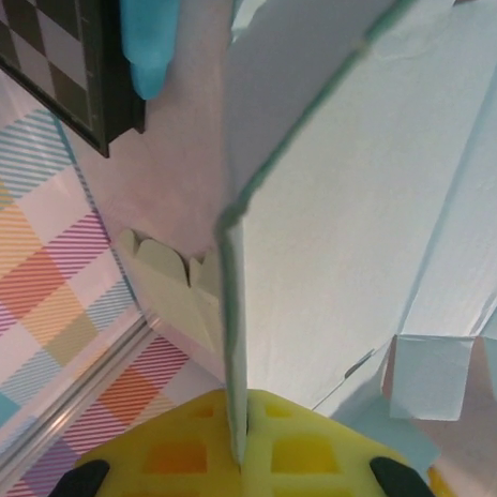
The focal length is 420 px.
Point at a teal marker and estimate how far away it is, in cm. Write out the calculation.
Location: (148, 17)
Edge pixels: (123, 48), (174, 48)
Size in the image = 174 - 123 = 51 px
Physical size ≈ 3.0 cm
Depth = focal length × physical size / size in the image = 420 × 3.0 / 51 = 24.7 cm
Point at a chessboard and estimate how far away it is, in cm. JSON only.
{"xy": [56, 44], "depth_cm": 28.1}
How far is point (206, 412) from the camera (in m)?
0.080
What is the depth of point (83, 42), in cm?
25.8
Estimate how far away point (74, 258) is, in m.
0.637
